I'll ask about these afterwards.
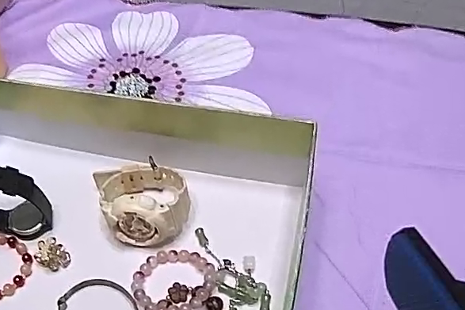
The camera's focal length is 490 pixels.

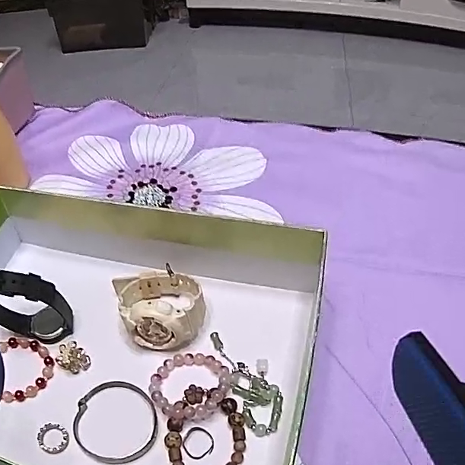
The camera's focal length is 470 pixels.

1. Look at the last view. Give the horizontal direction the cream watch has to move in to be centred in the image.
Right.
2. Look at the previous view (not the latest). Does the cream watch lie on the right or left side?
Left.
